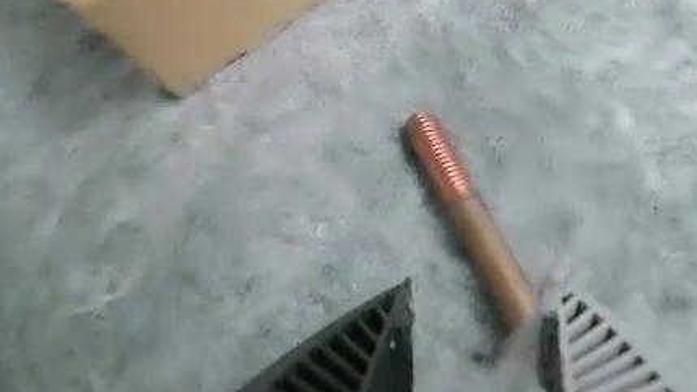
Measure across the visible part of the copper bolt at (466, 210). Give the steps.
True size ~ 6.4 cm
Edge pixels: (414, 114), (526, 321)
Size in the image = sqrt((526 - 414)**2 + (321 - 114)**2) = 235 px
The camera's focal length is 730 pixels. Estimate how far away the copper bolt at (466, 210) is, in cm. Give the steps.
Depth = focal length * true size / size in the image = 730 * 6.4 / 235 = 19.9 cm
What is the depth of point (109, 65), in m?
0.227
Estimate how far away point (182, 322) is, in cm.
19.5
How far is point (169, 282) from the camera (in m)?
0.199
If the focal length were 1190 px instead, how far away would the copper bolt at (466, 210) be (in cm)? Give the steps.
Depth = focal length * true size / size in the image = 1190 * 6.4 / 235 = 32.4 cm
